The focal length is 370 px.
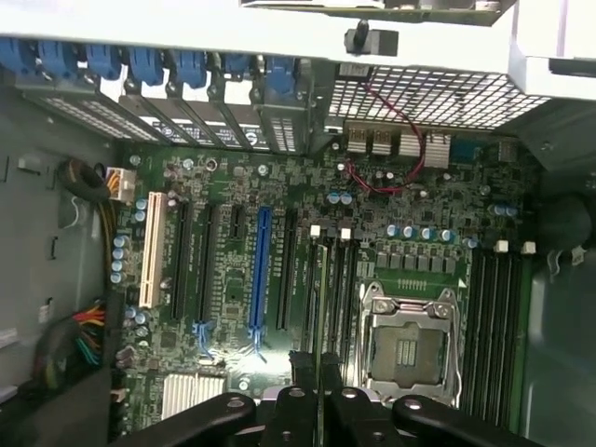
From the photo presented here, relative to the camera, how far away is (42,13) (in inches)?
5.25

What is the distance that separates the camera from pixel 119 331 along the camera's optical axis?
277 millimetres

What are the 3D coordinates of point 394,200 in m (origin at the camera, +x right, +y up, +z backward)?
(0.074, 0.021, -0.281)

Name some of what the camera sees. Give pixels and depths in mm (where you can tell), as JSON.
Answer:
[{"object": "socket", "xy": [407, 349], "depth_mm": 276}, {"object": "ram", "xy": [322, 299]}]

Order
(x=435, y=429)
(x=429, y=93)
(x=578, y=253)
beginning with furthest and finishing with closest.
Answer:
1. (x=578, y=253)
2. (x=429, y=93)
3. (x=435, y=429)

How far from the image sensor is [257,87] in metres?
0.173

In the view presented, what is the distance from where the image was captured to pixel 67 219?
0.237 metres

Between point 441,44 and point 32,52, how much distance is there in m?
0.180

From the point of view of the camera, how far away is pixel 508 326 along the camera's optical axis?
275 mm

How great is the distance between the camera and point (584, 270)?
23.2cm

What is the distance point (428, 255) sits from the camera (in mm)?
279

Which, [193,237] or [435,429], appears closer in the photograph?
[435,429]

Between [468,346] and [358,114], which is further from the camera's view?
[468,346]

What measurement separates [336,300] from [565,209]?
0.170 m

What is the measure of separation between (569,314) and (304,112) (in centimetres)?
22.2

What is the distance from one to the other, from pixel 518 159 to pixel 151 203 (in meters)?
0.280

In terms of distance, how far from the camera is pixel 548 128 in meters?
0.203

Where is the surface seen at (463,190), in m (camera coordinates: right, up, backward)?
(0.128, 0.029, -0.281)
